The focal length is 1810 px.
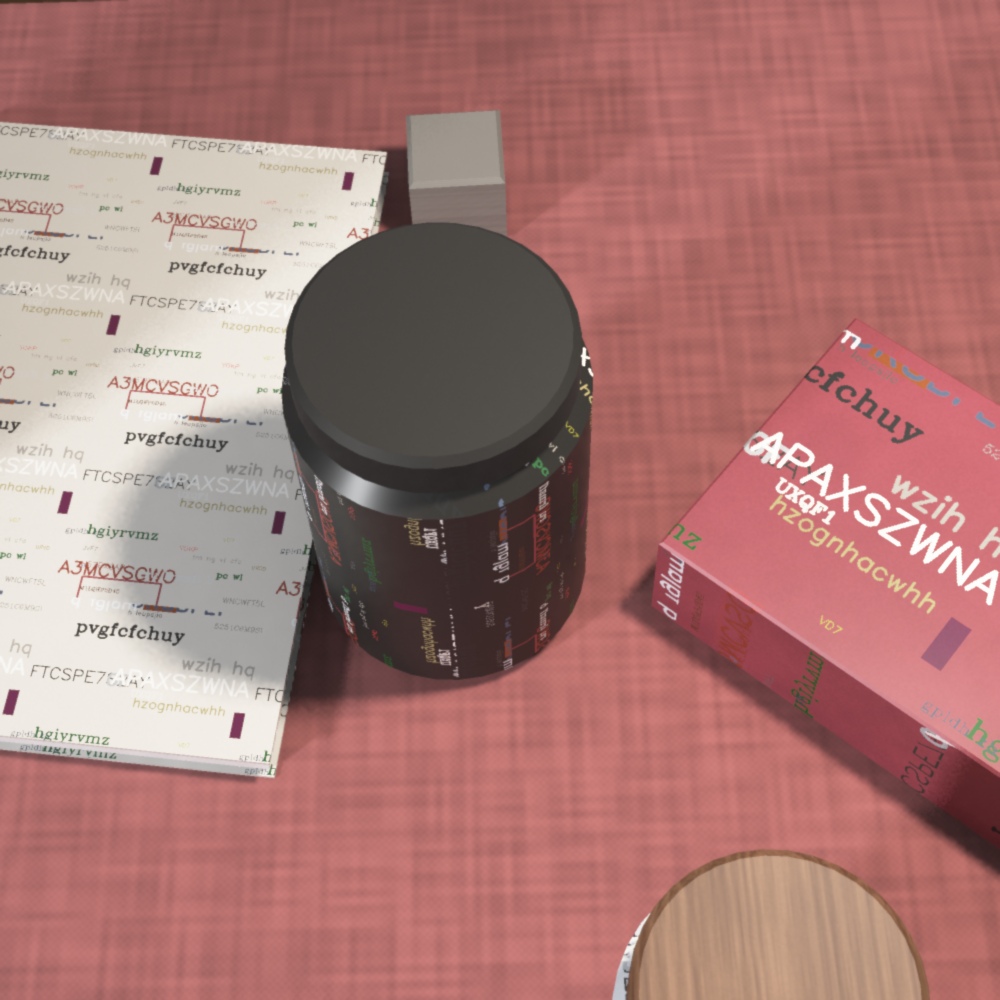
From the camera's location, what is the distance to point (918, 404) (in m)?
0.496

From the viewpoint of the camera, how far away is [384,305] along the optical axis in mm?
420

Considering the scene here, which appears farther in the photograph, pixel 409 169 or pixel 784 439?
pixel 409 169

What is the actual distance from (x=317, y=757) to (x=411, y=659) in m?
0.037

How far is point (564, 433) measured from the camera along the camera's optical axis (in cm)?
42.2

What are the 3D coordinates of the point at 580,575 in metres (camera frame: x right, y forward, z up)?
(0.022, 0.495, -0.021)

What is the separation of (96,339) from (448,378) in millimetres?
176

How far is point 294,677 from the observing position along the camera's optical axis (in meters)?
0.501

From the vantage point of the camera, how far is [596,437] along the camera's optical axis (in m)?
0.538

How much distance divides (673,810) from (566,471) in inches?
4.25

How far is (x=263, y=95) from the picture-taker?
607mm

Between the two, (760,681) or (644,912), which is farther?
(760,681)

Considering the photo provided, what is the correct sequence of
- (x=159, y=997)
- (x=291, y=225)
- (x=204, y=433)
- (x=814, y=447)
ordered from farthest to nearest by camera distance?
(x=291, y=225)
(x=204, y=433)
(x=814, y=447)
(x=159, y=997)

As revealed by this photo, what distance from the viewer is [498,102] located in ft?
1.978

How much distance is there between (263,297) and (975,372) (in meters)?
0.217

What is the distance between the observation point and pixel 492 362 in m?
0.412

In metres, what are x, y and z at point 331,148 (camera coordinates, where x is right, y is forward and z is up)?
(-0.054, 0.580, 0.113)
